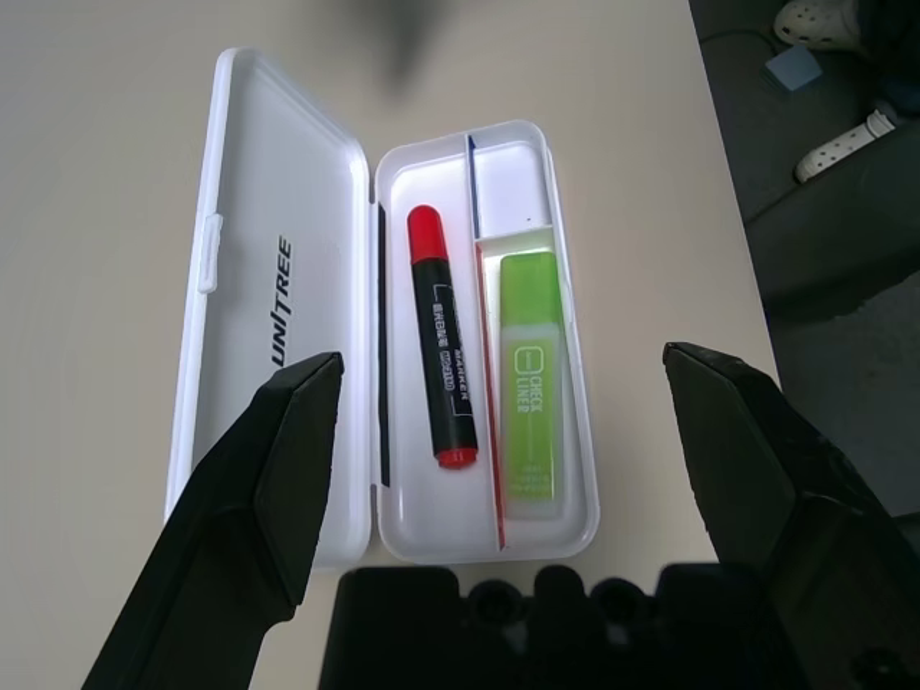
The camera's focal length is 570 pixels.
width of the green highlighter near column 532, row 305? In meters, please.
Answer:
0.024m wide.
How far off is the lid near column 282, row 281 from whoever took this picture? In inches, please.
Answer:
8.6in from the camera.
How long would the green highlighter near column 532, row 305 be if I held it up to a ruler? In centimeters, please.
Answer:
Estimated 11.0cm.
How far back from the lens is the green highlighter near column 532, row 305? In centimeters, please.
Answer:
Its depth is about 23.8cm.
